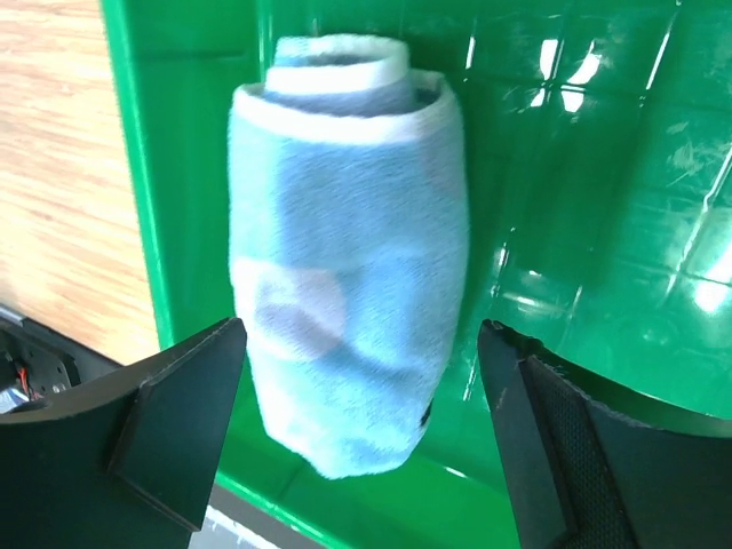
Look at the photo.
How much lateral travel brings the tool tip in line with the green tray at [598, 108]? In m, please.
Best guess: 0.075 m right.
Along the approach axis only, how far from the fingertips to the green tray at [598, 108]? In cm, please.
4.8 cm from the fingertips.
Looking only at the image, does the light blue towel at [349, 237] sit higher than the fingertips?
Yes.
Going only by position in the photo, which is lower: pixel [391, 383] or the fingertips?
Pixel [391, 383] is lower in the photo.
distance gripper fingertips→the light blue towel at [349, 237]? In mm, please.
That's about 32 mm.
